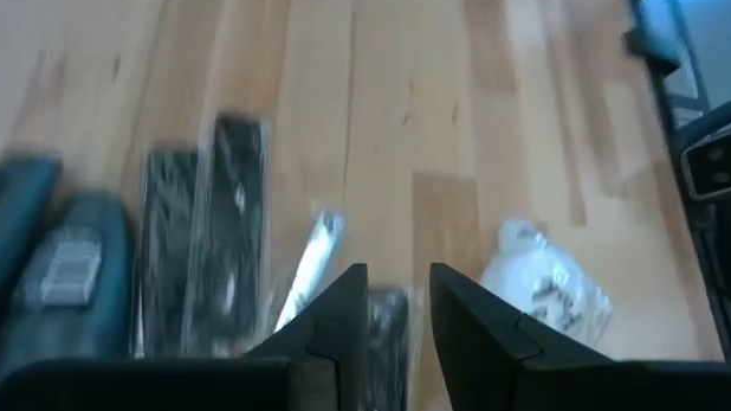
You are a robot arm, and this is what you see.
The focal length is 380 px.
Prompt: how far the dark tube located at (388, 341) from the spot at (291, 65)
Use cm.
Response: roughly 18 cm

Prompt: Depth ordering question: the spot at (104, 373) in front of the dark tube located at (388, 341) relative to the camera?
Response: yes

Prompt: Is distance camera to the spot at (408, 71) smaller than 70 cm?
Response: yes

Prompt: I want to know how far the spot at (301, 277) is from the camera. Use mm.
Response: roughly 200 mm

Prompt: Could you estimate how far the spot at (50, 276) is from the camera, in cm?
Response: roughly 15 cm

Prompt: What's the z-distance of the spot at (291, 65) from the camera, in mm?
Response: roughly 251 mm

